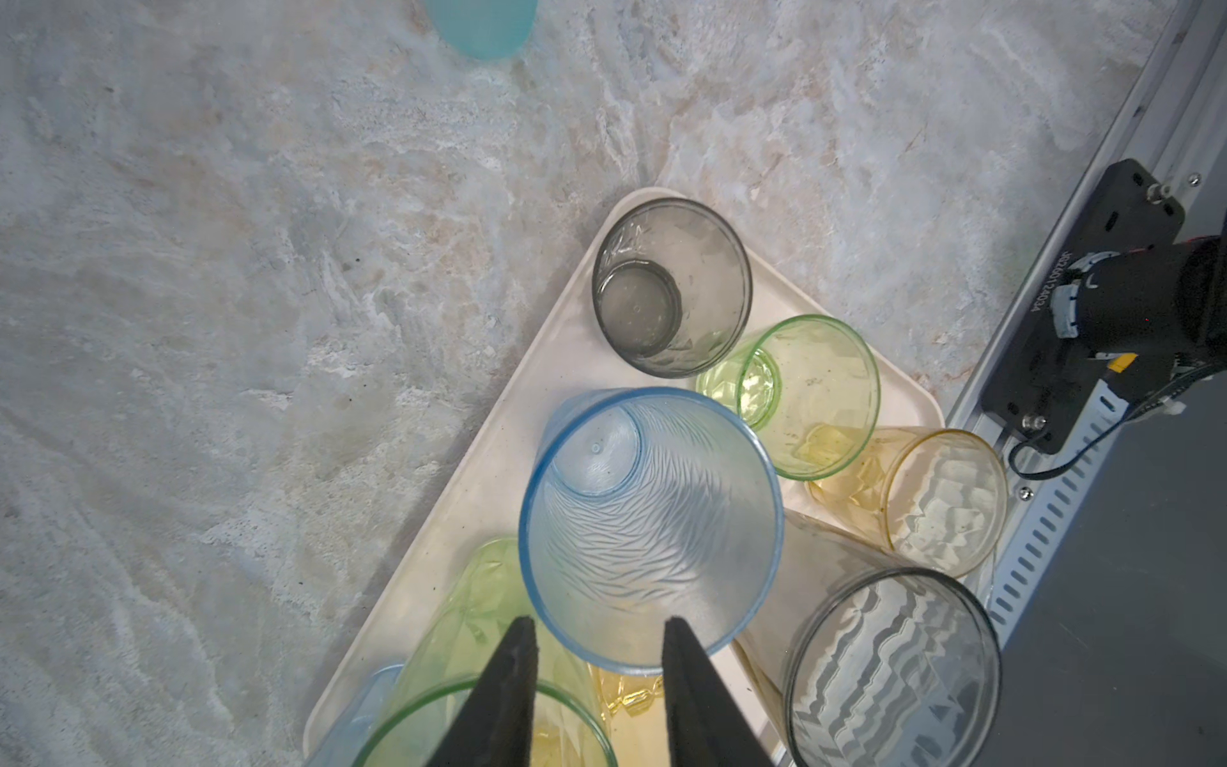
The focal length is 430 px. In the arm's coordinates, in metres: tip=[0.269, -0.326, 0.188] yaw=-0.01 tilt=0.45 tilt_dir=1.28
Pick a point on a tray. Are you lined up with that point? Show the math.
Tray: at (475, 512)
Going straight down, the gripper lands at: (568, 465)
Offset right in the picture: about -0.056 m
Offset up in the picture: about -0.024 m
Picture right, in the arm's axes = (cos(yaw), sin(yaw)) = (cos(-0.01), sin(-0.01)) = (1.000, -0.010)
Picture up, in the arm's axes = (-sin(yaw), cos(yaw)) = (0.010, 1.000)
Move = offset right * picture right + offset up * picture up = -0.056 * (1.000, -0.010) + (-0.024) * (0.010, 1.000) = (-0.056, -0.023) m
New position = tip + move = (0.269, -0.326) + (-0.056, -0.023) = (0.213, -0.349) m
Distance to move = sqrt((-0.056)^2 + (-0.023)^2) = 0.061 m
Lined up (within 0.02 m)? 0.061 >= 0.02, so no
